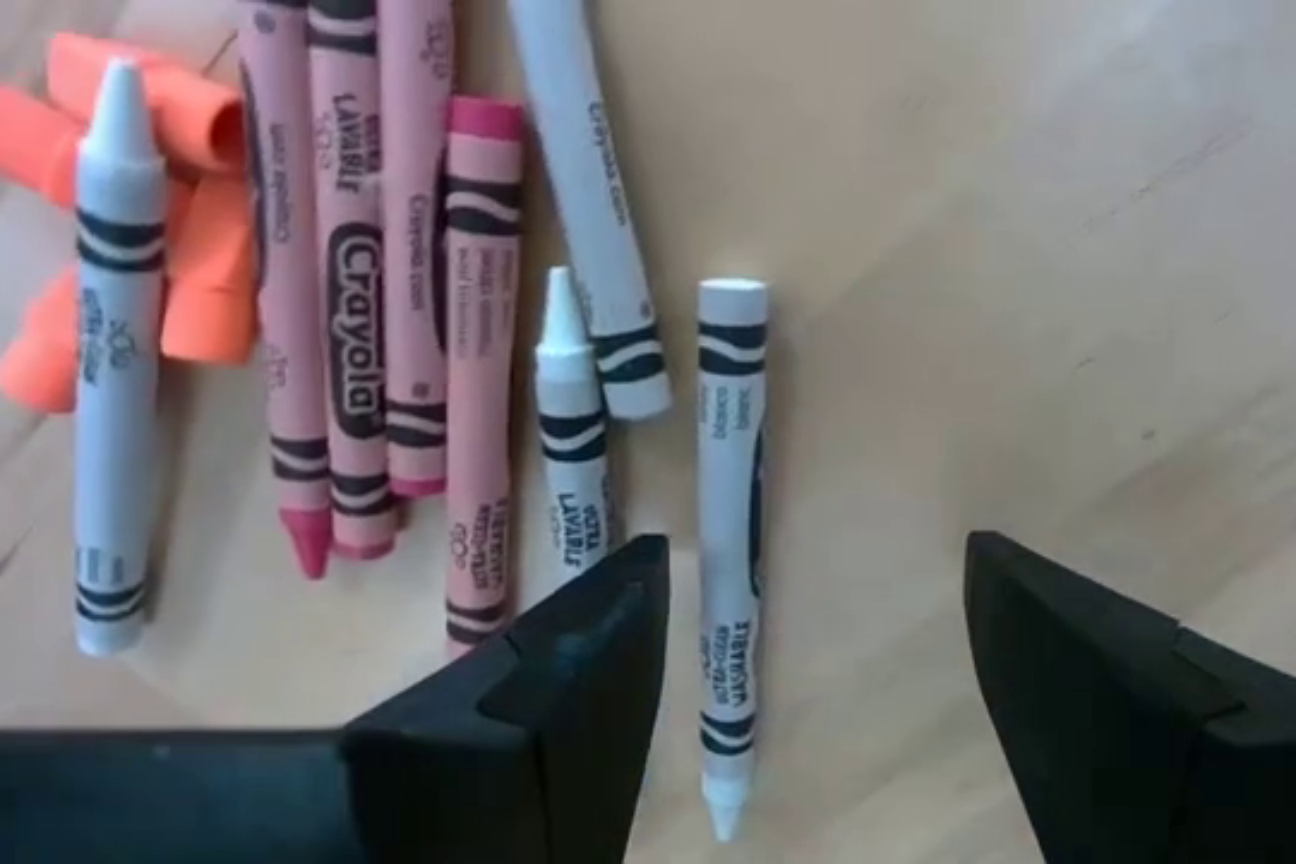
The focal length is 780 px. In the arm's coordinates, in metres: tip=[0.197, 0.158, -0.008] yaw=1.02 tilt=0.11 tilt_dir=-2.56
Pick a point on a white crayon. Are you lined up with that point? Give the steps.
White crayon: at (735, 550)
Spot straight below the gripper: (823, 555)
Gap right in the picture ~ -0.013 m
Gap up in the picture ~ 0.004 m
Picture right, in the arm's axes = (cos(yaw), sin(yaw)) = (cos(1.02), sin(1.02)) = (0.523, 0.852)
Picture up, in the arm's axes = (-sin(yaw), cos(yaw)) = (-0.852, 0.523)
Move = gap right * picture right + gap up * picture up = -0.013 * (0.523, 0.852) + 0.004 * (-0.852, 0.523) = (-0.010, -0.009) m
Target = tip + move = (0.197, 0.158) + (-0.010, -0.009) = (0.187, 0.149) m
Distance to move = sqrt((-0.010)**2 + (-0.009)**2) = 0.013 m
Lined up (within 0.02 m)? 0.013 < 0.02, so yes
